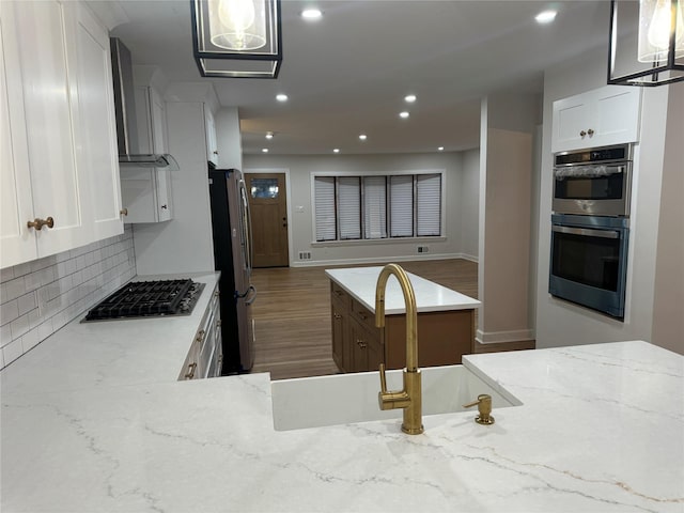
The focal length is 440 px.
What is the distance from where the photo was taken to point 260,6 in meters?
1.06

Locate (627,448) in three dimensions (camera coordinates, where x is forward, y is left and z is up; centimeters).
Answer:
(93, -60, -40)

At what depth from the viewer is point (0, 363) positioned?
1517 millimetres

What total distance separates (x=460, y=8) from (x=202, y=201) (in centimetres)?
231

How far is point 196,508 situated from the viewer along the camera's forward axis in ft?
2.51

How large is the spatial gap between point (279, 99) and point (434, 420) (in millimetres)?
3695

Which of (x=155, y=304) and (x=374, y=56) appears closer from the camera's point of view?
(x=155, y=304)

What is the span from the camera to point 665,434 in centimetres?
98

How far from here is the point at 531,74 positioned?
3484 millimetres

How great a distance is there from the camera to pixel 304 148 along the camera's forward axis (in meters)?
8.12

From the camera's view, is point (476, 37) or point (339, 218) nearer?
point (476, 37)

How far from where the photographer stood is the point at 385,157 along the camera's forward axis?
968 cm

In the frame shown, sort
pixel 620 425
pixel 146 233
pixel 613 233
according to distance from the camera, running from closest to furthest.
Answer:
pixel 620 425, pixel 613 233, pixel 146 233

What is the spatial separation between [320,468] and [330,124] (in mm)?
5194

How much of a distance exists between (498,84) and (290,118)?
2.34 meters

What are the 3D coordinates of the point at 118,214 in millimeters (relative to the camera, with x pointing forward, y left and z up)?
(2072, 1043, 197)

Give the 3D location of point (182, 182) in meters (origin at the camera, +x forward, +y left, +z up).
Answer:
(3.51, 1.26, 0.59)

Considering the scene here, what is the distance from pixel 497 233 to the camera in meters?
4.27

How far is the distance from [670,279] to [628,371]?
1650mm

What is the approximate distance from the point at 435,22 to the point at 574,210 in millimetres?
1617

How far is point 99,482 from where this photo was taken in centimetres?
84

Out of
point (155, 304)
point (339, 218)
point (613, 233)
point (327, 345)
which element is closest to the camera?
point (155, 304)

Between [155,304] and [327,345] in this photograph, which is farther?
[327,345]
